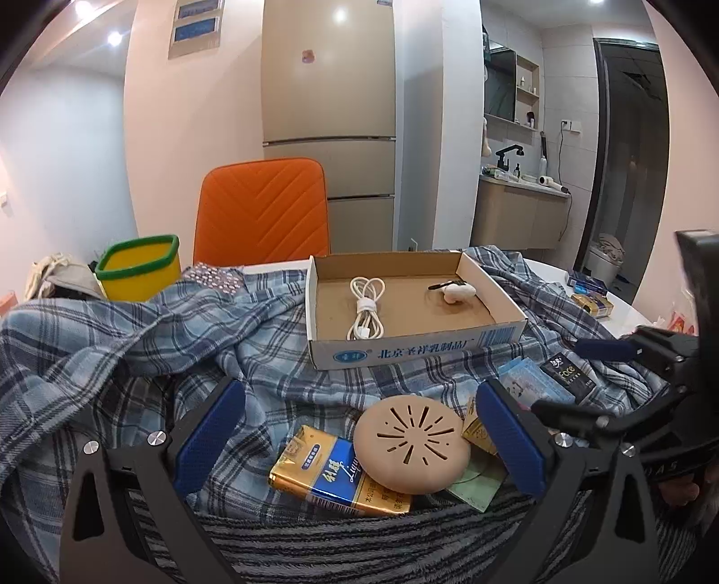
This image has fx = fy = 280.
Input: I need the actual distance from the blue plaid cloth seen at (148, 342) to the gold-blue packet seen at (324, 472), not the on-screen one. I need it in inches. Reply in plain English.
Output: The distance is about 6.8 inches.
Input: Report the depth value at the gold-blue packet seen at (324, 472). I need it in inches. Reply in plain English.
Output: The camera is 5.7 inches from the gold-blue packet seen at (324, 472).
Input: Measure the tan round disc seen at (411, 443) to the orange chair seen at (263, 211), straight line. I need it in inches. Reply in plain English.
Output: I'd say 24.3 inches.
